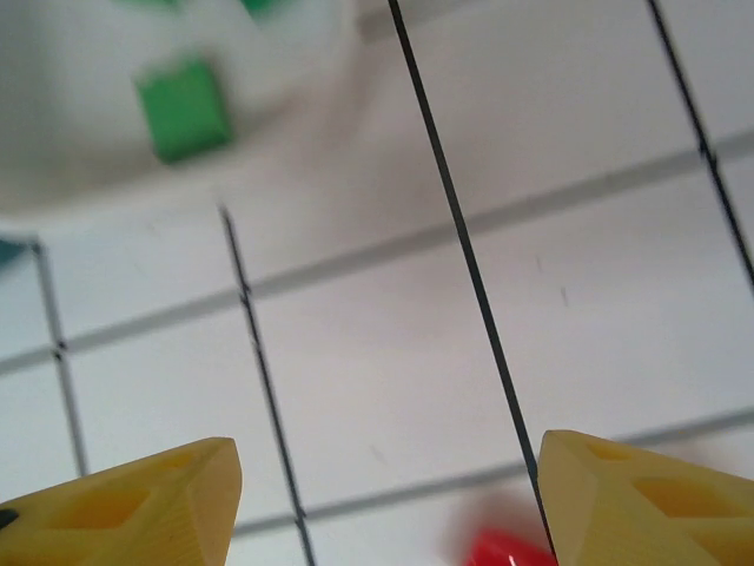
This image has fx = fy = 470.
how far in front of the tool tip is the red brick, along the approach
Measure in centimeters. 4.9
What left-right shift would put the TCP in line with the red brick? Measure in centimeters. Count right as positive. 4.9
